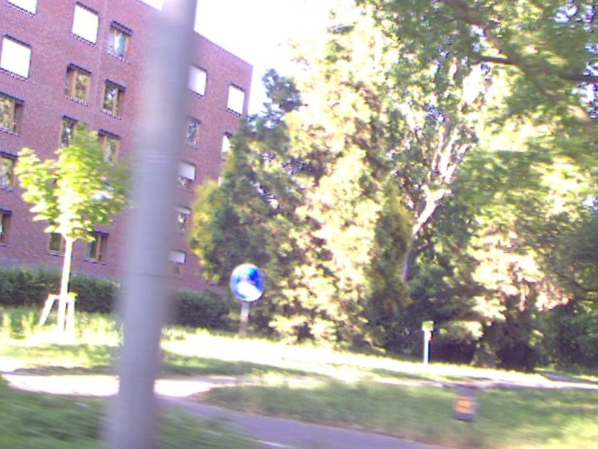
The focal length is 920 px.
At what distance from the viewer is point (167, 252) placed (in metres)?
4.97

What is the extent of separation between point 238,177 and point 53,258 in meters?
16.1

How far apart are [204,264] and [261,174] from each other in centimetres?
520

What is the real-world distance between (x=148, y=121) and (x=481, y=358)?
43.2 metres

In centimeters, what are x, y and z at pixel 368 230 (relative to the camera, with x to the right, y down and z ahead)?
(297, 27, 3989)

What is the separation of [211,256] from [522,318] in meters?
17.9

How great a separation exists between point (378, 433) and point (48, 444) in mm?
7563

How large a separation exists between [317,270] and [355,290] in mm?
2222

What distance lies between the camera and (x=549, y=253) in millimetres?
39209

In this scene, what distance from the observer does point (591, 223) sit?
39.3 m

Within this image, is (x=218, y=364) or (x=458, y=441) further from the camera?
(x=218, y=364)

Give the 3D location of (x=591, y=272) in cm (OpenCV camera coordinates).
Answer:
(1122, 182, 3585)

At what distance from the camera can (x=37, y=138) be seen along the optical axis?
53.8m

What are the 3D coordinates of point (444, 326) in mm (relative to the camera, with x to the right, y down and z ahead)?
(7344, 4996, 46538)

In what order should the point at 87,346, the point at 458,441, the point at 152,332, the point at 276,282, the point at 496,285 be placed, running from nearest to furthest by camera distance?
the point at 152,332 < the point at 458,441 < the point at 87,346 < the point at 276,282 < the point at 496,285

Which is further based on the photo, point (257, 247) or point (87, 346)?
point (257, 247)

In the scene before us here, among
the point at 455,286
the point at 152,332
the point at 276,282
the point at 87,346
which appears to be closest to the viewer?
the point at 152,332

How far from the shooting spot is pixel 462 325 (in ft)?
146

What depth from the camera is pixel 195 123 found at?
513cm

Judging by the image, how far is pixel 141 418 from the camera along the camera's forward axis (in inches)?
192

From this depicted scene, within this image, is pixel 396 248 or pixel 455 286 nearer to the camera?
pixel 396 248

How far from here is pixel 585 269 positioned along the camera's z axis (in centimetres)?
4258

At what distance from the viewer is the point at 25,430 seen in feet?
18.7
